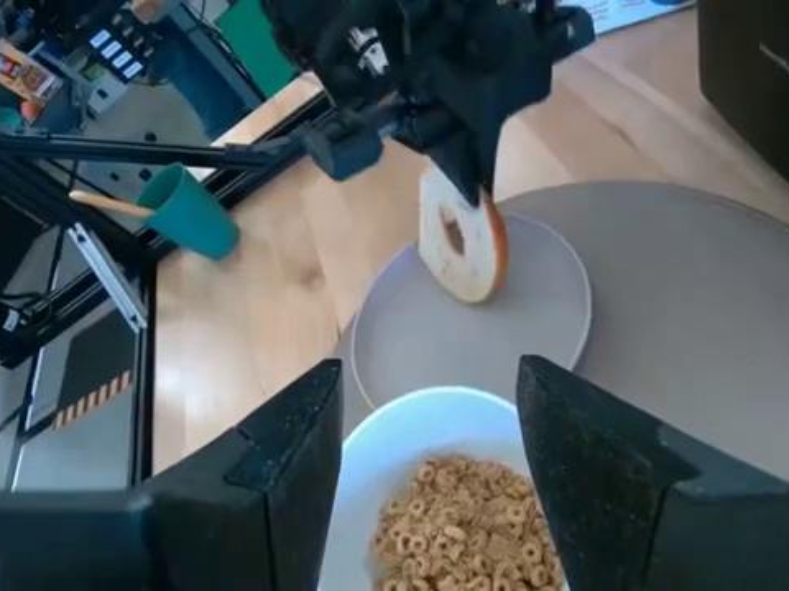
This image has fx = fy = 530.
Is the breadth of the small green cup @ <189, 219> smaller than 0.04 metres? No
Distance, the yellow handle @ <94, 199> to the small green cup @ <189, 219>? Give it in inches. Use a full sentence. Going straight from the yellow handle @ <94, 199> to the small green cup @ <189, 219> covers 3.7 inches.
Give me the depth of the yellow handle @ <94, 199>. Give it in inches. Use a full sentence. The yellow handle @ <94, 199> lies at roughly 20.6 inches from the camera.
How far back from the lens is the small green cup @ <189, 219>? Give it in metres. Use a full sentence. Measured from the camera, the small green cup @ <189, 219> is 0.582 metres away.
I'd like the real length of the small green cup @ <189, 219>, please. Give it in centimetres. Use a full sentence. Measured end to end, the small green cup @ <189, 219> is approximately 11.8 centimetres.
